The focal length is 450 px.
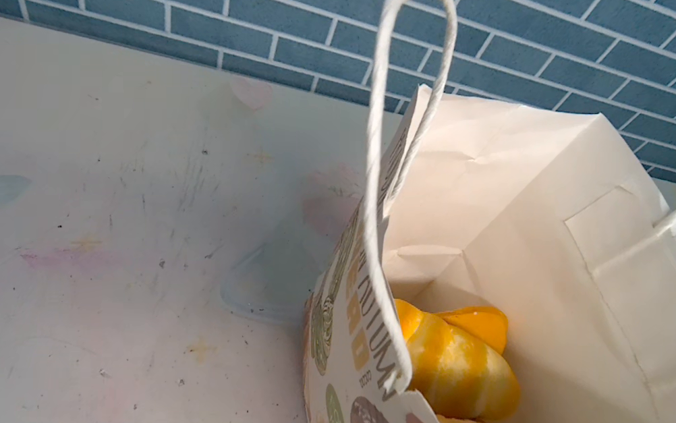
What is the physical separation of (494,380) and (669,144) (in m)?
0.690

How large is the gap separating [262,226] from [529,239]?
281mm

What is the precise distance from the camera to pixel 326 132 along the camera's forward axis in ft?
1.908

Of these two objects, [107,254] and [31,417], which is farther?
[107,254]

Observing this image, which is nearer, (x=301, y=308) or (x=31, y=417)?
(x=31, y=417)

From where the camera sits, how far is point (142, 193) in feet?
1.510

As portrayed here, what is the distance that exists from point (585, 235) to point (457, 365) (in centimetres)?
9.6

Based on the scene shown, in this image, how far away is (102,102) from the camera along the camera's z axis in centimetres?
49.8

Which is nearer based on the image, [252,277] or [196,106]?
[252,277]

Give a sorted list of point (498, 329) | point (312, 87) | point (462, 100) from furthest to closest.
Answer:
point (312, 87) > point (498, 329) > point (462, 100)

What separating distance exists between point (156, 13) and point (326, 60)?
0.664 ft

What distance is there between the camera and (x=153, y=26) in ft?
1.813

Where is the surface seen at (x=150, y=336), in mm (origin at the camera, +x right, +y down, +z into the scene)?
(-161, 102, 383)

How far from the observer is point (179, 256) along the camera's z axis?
0.433 m

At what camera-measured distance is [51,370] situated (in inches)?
13.69

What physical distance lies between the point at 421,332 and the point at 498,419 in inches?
2.68

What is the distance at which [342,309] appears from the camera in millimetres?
195

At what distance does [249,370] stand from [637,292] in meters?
0.299

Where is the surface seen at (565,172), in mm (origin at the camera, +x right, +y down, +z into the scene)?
(127, -19, 255)

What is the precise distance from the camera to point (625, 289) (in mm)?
225

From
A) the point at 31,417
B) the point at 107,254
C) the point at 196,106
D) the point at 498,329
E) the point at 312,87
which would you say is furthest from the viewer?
the point at 312,87

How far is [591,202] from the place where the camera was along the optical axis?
24.2 cm

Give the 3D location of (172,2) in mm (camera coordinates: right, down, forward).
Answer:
(-186, -216, 531)
